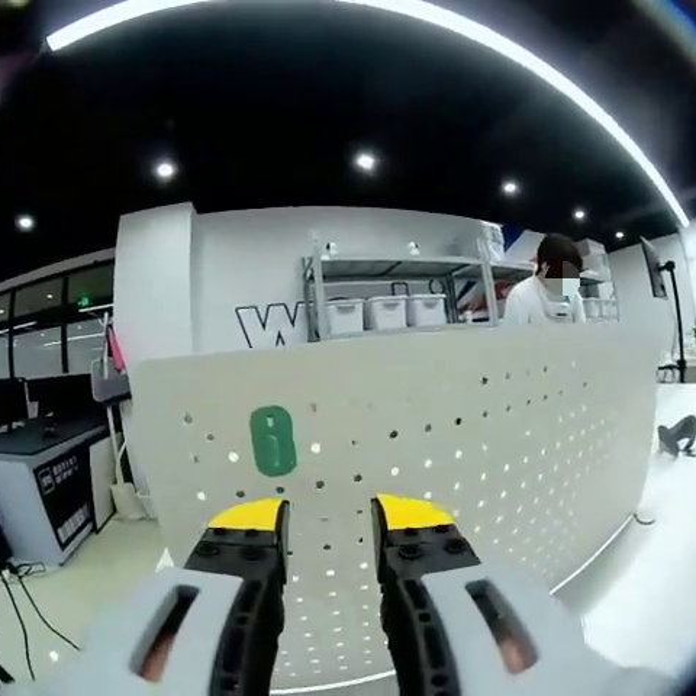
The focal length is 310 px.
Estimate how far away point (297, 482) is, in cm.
18.3
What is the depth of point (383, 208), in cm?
292.0
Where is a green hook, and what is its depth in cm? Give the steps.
Position in the image: (273, 440)
Edge pixels: (251, 443), (293, 438)
Span in the image = √((293 − 251)² + (443 − 438)²) = 42 px
True span ≈ 2.6 cm
Depth = focal length × true span / span in the image = 310 × 2.6 / 42 = 19.2 cm
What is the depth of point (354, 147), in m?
2.217
